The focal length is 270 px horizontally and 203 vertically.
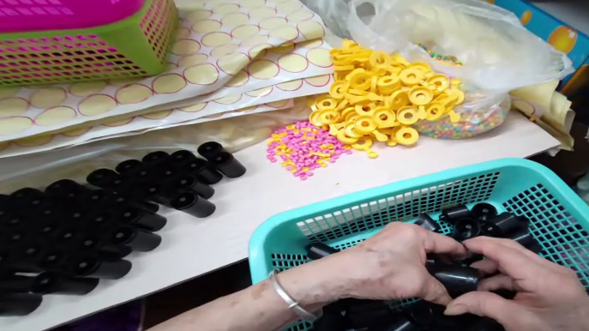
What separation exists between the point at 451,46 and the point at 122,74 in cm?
44.5

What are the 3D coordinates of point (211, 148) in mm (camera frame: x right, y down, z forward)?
(-102, -26, 419)

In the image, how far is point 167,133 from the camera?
0.448 meters

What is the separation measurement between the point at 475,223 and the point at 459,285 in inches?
5.88

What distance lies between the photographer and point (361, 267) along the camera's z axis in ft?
0.563

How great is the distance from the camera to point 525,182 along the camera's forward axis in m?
0.271

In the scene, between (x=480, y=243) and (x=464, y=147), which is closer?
(x=480, y=243)

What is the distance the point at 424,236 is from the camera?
17.7 centimetres

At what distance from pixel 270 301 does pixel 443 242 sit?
13.6 cm

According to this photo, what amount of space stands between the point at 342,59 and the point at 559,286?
43.7cm

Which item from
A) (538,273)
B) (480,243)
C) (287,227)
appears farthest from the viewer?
(287,227)

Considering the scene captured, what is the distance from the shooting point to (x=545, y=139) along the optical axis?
0.316 metres

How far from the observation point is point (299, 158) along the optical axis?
40.3 centimetres

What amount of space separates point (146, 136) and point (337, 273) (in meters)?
0.362

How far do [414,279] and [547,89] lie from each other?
380mm

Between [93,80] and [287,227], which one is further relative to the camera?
[93,80]

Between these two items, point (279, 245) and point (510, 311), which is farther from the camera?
point (279, 245)

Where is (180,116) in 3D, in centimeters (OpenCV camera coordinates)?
(-13.5, -7.7, 42.5)

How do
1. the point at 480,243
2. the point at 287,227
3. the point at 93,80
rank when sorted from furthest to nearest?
the point at 93,80, the point at 287,227, the point at 480,243

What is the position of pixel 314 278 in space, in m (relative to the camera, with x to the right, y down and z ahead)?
(0.012, 0.102, 0.178)

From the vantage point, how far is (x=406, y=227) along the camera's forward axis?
7.18 inches

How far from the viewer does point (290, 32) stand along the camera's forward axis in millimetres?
438

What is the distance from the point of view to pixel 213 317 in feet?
0.616
